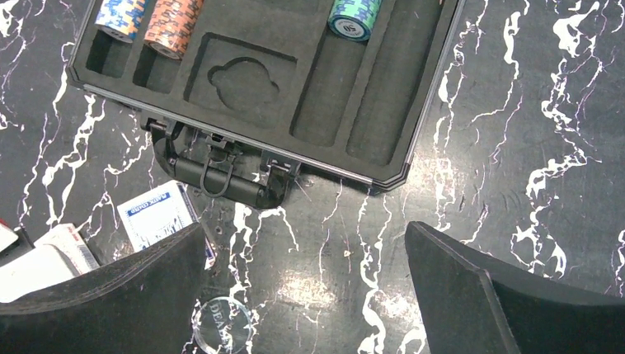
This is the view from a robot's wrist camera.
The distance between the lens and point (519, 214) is 13.4 in.
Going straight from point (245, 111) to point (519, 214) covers 10.9 in.
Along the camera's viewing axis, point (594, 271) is 13.0 in out.
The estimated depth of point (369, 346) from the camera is 13.5 in.
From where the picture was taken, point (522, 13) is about 13.9 in away.
